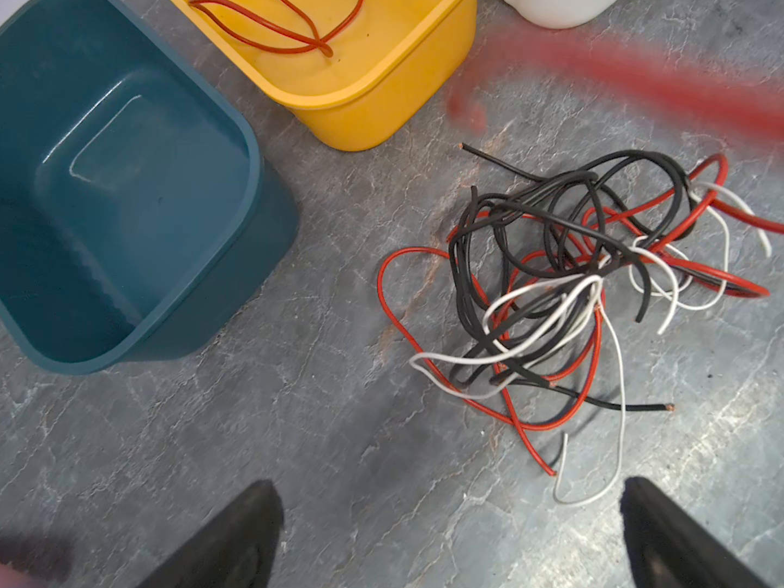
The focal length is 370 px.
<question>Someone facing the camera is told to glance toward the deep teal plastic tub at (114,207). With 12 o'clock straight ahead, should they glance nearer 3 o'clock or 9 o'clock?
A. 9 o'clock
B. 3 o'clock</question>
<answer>B. 3 o'clock</answer>
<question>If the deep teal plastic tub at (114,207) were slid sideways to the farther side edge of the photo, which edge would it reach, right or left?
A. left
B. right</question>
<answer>B. right</answer>
